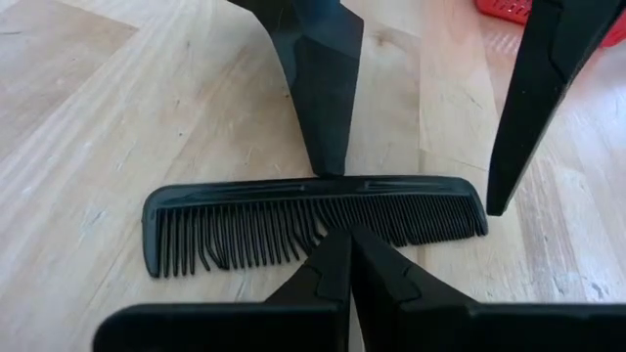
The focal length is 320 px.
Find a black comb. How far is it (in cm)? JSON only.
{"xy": [240, 225], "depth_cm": 10.4}
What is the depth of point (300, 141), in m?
0.128
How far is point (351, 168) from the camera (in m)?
0.129
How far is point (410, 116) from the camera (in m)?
0.153
